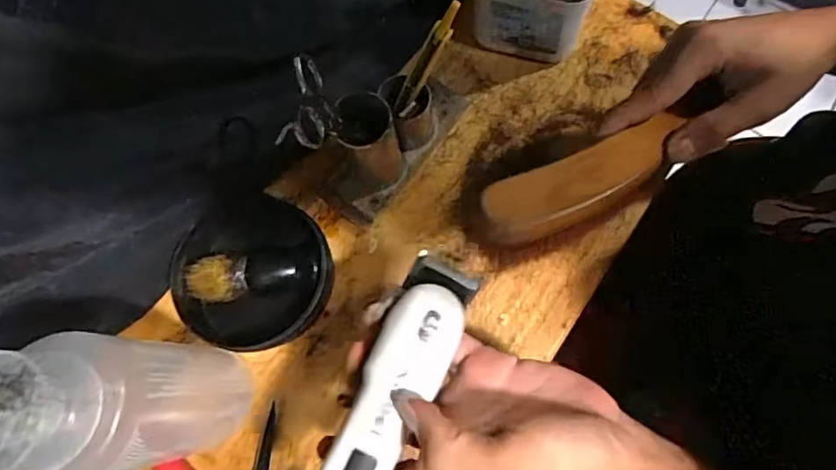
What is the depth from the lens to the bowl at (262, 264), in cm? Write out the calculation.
Opposite edges: (171, 272), (334, 272)
Actual size parallel to the image plane ≈ 11.3 cm
Apparent size = 334 − 171 = 163 px
Focal length ≈ 550 px
Depth = focal length × actual size ÷ apparent size = 550 × 11.3 ÷ 163 = 38.1 cm
